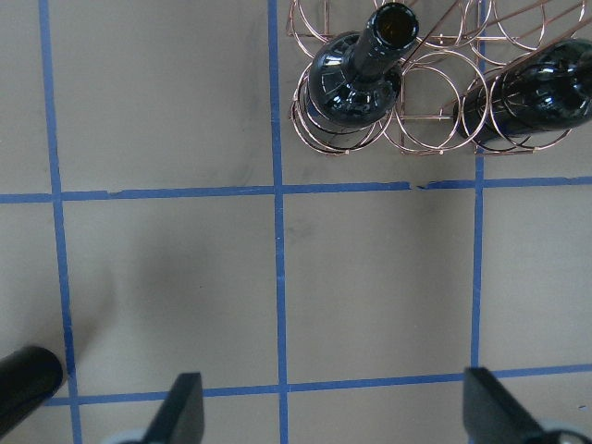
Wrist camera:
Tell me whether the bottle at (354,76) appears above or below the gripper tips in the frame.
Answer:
Above
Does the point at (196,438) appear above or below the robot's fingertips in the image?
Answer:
Below
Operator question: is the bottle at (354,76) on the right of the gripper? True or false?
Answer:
True
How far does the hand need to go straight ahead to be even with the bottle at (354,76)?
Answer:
5.6 in
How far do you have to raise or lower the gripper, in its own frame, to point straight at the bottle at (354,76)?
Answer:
Up by 5.7 in
